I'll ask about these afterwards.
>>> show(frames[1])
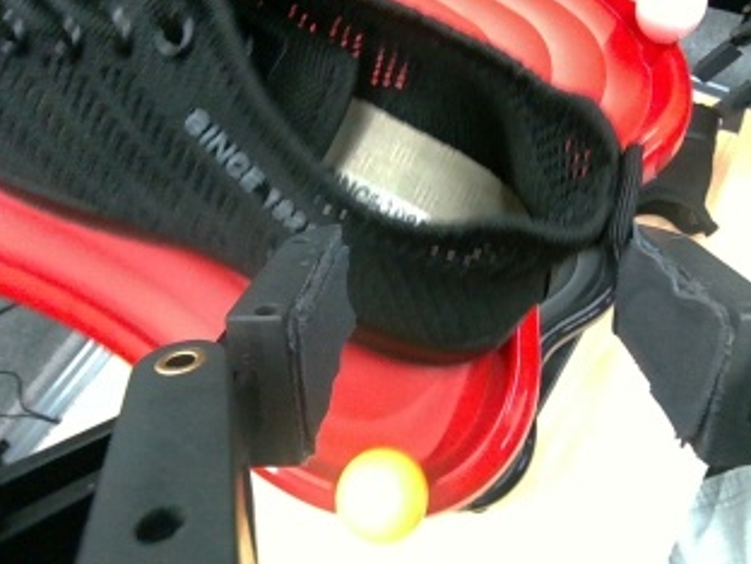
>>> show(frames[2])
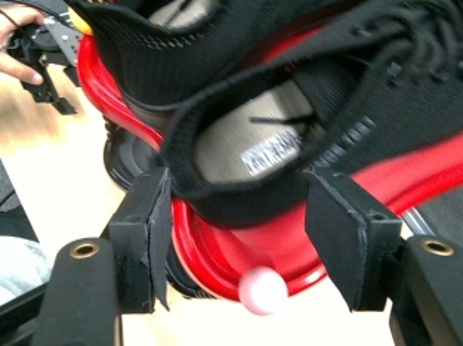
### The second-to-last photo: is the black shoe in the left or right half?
left

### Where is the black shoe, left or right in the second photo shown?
right

